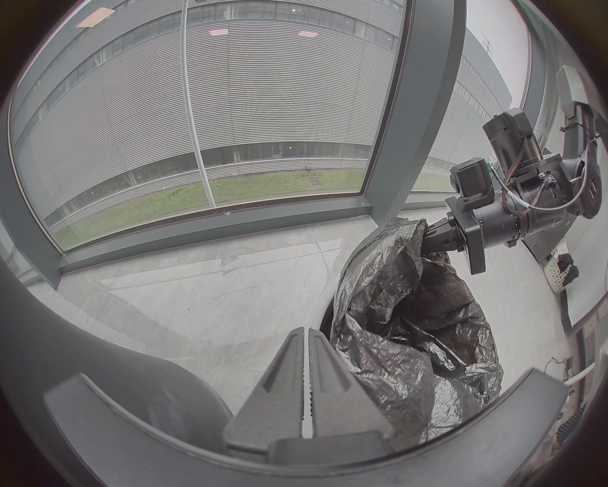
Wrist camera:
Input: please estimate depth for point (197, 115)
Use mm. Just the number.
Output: 277
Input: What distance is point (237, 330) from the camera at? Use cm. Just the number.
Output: 31.3
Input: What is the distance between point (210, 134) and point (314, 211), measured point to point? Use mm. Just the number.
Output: 373
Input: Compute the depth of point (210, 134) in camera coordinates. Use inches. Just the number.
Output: 12.7
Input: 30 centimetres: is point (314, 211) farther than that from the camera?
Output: Yes
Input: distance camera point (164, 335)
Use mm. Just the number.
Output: 271
